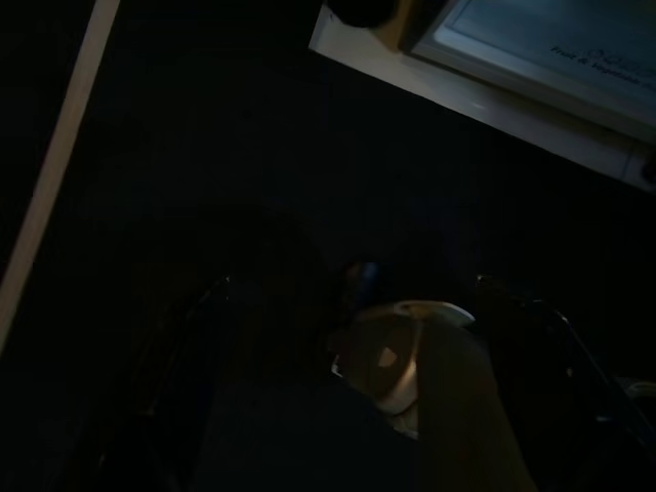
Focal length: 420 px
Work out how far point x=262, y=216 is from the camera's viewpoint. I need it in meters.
~0.65m.
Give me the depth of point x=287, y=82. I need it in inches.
~25in.
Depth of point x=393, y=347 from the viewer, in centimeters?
~30cm.
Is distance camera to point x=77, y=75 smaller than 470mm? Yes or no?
No.
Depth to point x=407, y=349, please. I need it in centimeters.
~28cm.
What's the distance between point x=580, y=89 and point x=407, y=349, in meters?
~0.54m.
